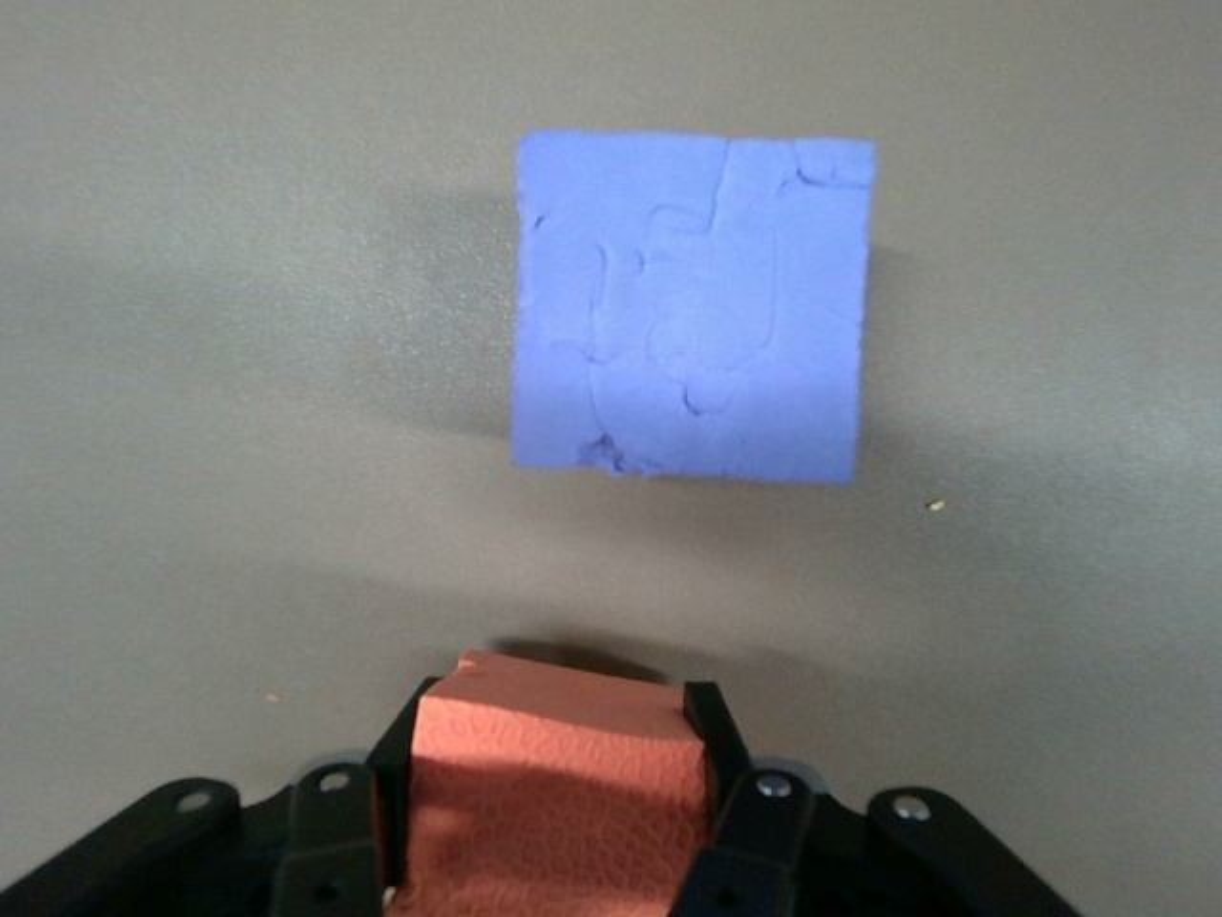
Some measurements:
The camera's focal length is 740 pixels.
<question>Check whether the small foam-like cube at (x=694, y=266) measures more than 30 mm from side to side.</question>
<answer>yes</answer>
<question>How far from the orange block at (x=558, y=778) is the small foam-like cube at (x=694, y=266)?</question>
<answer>Estimated: 0.092 m.</answer>
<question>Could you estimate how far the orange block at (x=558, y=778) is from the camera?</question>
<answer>0.128 m, roughly.</answer>
